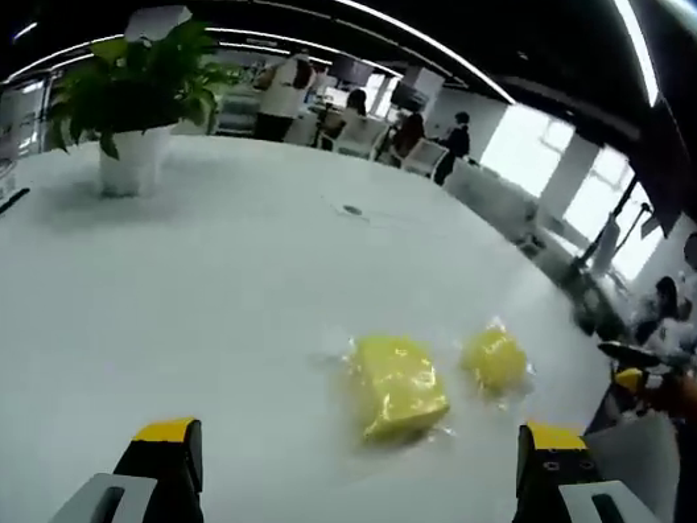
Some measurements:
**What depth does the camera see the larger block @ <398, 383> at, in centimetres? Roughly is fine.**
21

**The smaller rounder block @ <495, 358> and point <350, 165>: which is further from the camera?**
point <350, 165>

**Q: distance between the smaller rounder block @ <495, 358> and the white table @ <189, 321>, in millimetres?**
343

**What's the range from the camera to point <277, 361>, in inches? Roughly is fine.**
10

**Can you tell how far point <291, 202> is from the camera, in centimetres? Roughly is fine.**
53

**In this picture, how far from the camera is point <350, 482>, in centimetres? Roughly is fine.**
17

